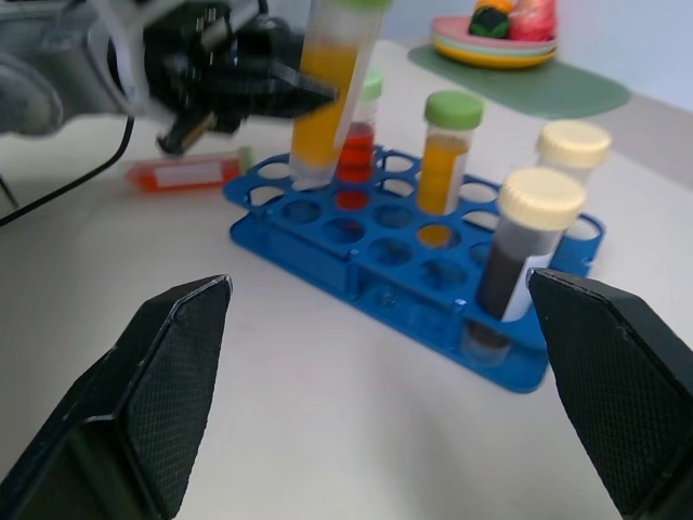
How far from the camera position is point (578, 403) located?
8.0cm

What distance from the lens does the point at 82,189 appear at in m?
0.383

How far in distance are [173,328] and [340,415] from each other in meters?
0.176

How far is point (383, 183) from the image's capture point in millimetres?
330

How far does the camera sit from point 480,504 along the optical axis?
7.53 inches

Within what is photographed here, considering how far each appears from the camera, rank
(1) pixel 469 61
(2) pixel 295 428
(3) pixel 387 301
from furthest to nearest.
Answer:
1. (1) pixel 469 61
2. (3) pixel 387 301
3. (2) pixel 295 428

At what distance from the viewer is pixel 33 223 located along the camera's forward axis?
0.346 meters

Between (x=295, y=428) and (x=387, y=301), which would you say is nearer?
(x=295, y=428)

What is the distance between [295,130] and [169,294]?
162 millimetres

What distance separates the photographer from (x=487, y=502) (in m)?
0.192

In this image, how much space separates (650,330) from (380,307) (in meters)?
0.214

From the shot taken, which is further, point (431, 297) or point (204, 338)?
point (431, 297)

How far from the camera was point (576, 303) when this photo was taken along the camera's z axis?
0.271 ft

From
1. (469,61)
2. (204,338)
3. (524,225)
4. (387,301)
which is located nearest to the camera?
(204,338)

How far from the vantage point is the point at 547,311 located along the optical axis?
0.094 m

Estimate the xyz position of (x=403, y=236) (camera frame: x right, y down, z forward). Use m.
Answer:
(0.038, -0.013, 0.274)

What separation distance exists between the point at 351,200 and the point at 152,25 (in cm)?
15.8

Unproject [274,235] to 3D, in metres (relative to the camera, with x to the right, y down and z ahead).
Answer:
(-0.047, -0.015, 0.296)

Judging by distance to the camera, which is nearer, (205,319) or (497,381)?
(205,319)

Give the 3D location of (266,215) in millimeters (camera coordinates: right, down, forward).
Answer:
(-52, -28, 292)

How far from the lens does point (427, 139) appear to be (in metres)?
0.272

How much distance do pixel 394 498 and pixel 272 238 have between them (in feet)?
0.580
